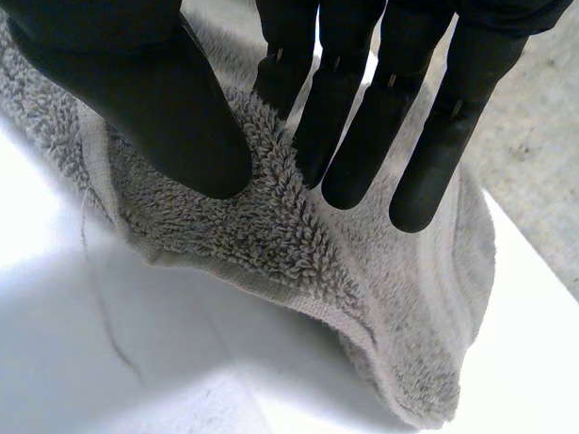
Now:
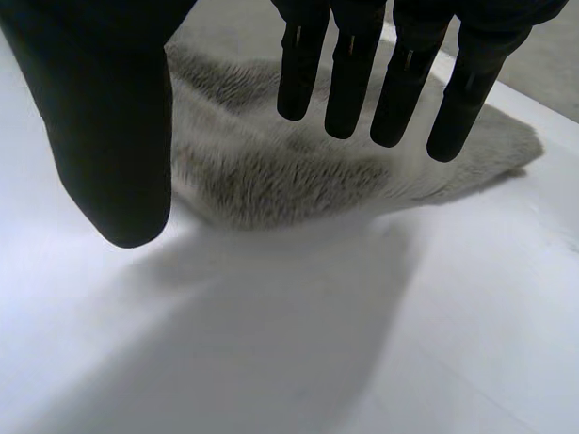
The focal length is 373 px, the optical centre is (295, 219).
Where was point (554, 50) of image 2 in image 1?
[575, 221]
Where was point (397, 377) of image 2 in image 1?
out of view
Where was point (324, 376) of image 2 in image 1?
out of view
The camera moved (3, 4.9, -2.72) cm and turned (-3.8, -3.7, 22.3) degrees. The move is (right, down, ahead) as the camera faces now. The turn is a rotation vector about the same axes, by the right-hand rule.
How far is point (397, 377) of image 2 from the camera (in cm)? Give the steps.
In image 1: out of view, so can't triangulate
Estimated depth ~ 13.8 cm
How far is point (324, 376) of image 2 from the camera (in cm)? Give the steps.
In image 1: out of view, so can't triangulate
Estimated depth ~ 12.9 cm
